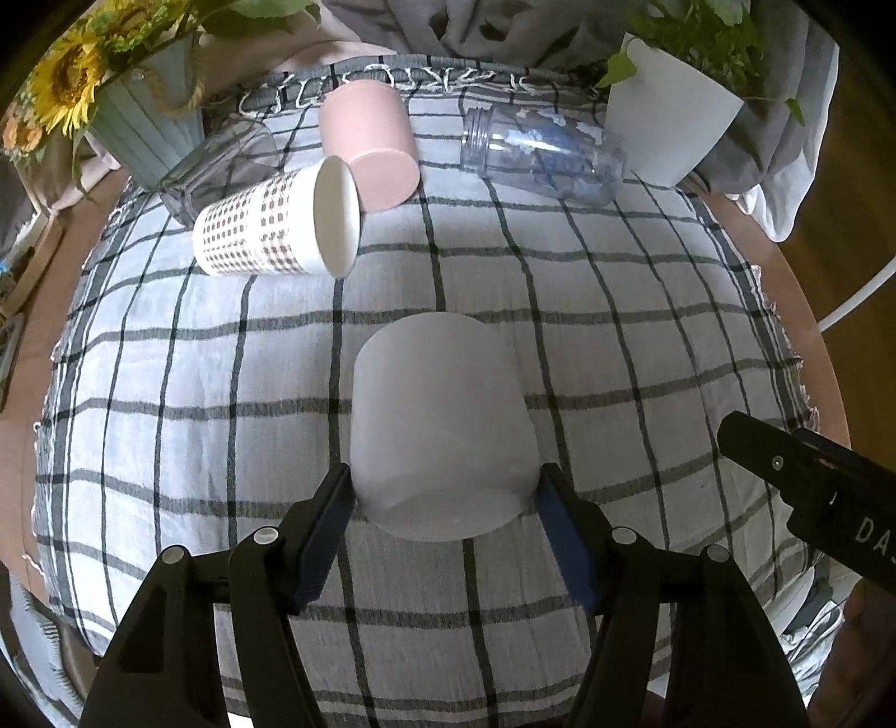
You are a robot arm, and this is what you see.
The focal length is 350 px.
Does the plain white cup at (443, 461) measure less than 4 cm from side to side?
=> no
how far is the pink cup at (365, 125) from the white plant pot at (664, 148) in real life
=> That's roughly 29.2 cm.
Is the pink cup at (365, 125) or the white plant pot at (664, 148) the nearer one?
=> The pink cup is closer.
